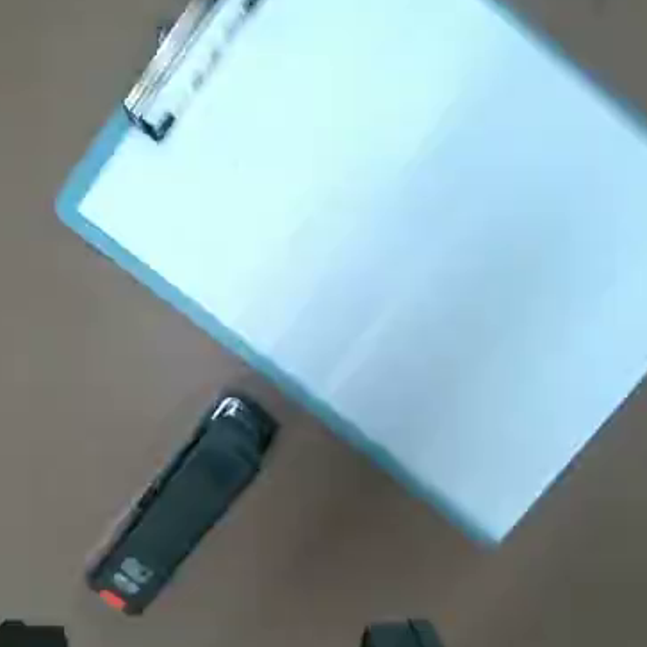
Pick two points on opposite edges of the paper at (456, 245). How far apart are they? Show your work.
True size ≈ 30.7 cm
Edges: (173, 30), (637, 382)
Apparent size = sqrt((637 - 173)^2 + (382 - 30)^2) = 582 px
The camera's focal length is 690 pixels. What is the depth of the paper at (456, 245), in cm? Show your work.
Depth = focal length * true size / apparent size = 690 * 30.7 / 582 = 36.4 cm
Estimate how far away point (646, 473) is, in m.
0.38
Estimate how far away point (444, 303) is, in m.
0.37
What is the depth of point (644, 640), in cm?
39.7
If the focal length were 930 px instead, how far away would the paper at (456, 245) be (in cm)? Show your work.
Depth = focal length * true size / apparent size = 930 * 30.7 / 582 = 49.1 cm
